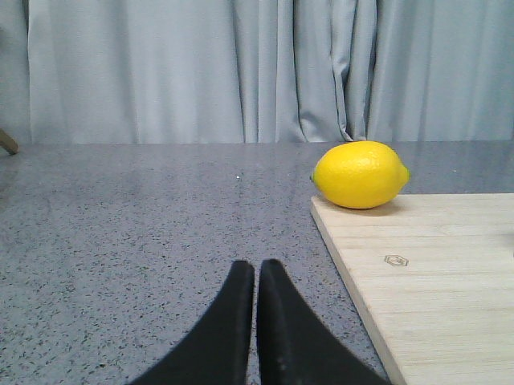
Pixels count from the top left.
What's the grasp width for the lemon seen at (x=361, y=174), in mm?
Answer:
74
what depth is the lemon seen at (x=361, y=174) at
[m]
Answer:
0.362
